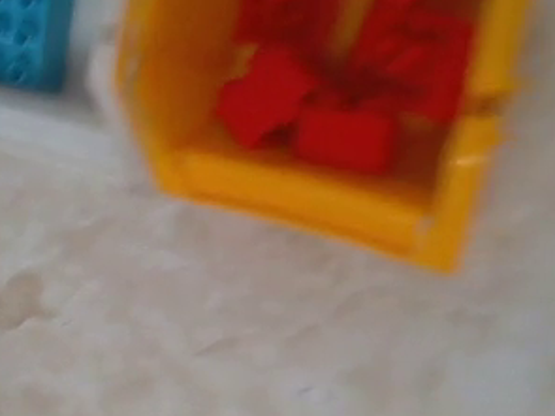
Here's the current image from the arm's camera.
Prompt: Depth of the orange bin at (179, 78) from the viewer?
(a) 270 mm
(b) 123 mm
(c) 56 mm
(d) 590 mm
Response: a

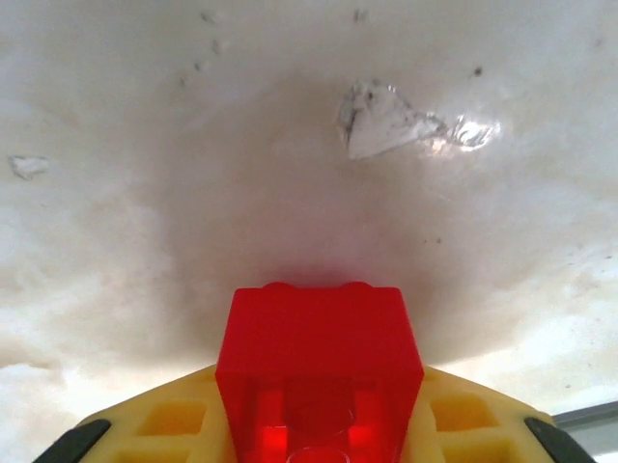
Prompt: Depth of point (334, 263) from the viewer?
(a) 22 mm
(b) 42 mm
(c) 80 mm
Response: c

